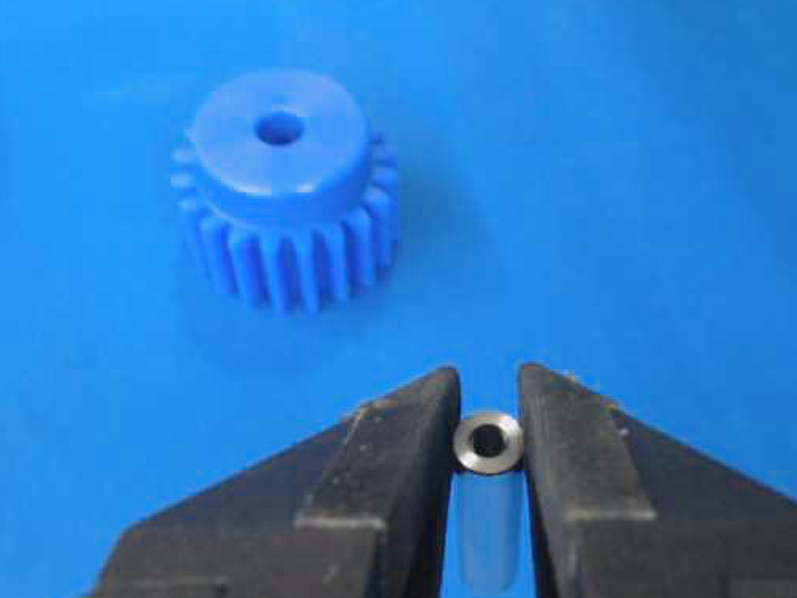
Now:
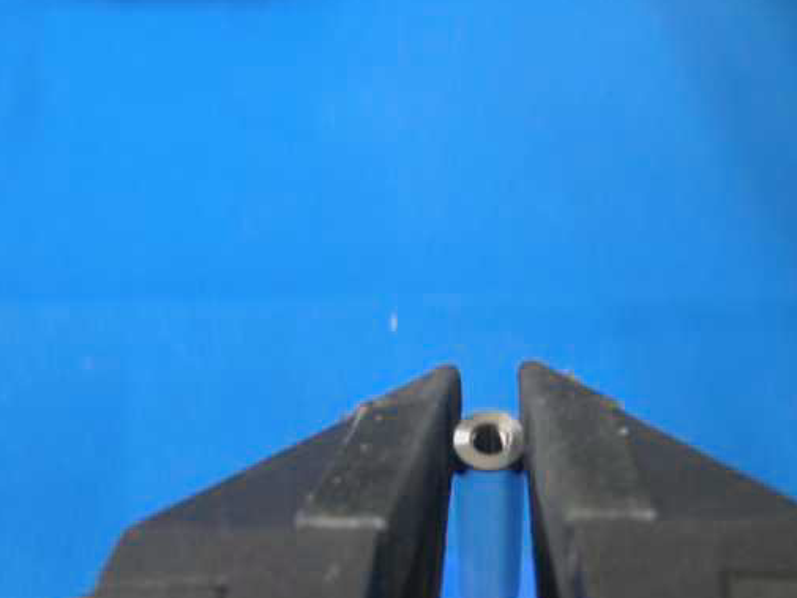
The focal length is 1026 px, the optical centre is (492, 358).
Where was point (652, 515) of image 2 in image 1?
on the gripper
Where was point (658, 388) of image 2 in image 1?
[443, 20]
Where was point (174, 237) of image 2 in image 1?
out of view
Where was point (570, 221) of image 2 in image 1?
out of view
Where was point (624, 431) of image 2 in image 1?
on the gripper
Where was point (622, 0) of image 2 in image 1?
out of view
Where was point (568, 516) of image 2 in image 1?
on the gripper
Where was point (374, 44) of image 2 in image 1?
out of view
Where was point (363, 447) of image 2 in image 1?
on the gripper
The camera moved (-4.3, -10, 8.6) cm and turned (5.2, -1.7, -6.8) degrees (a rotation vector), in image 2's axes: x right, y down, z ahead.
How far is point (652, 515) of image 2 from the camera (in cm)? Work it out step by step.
Match in image 1: it moves with the camera, so can't triangulate
Depth by eye ≈ 9.6 cm
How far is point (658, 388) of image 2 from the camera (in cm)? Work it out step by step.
Match in image 1: (443, 20)
Lens distortion: small
Corrected for the turn = (443, 20) rotated by (-5.2, 1.7, 6.8) degrees = (508, 119)
Shift in y = 119 - 388 = -269 px
Pixels from centre = 119 - 358 = -239 px
Depth = (focal length * move down - pixels from centre * move ahead) / shift = (1026 * (-10) - (-239) * 8.6) / (-269) = (-10260 - (-2055.4)) / (-269) = -8204.6 / (-269) = 30.5 cm
